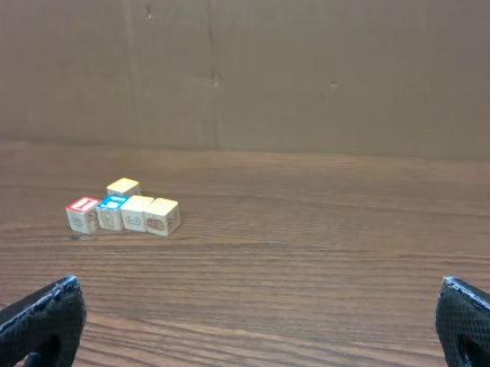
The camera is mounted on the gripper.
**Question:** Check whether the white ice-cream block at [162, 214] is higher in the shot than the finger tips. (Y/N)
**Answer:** Y.

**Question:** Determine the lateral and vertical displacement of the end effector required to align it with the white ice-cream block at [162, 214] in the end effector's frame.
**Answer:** Left by 11.0 centimeters, then down by 15.4 centimeters.

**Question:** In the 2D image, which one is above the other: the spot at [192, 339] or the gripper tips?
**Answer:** The gripper tips.

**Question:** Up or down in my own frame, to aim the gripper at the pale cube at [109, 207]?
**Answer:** Down.

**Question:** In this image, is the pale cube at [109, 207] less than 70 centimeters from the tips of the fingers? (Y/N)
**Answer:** Y.

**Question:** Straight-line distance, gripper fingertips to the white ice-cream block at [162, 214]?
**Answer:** ~33.9 centimeters.

